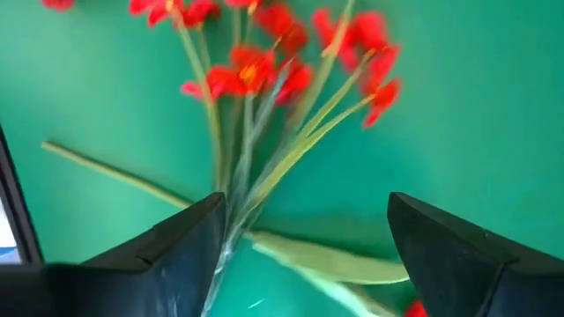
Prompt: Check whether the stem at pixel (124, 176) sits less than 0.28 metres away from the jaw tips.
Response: yes

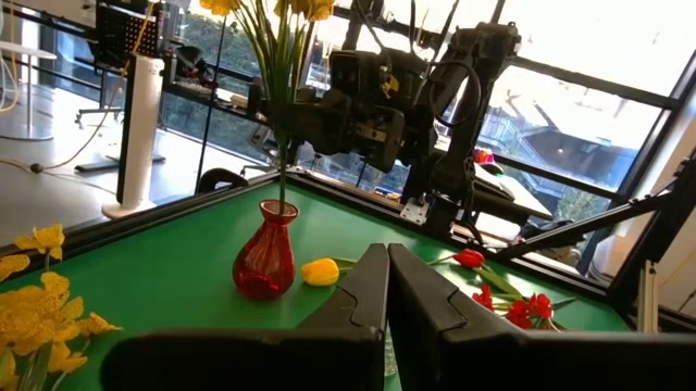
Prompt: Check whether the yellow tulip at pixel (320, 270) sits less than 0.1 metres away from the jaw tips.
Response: no

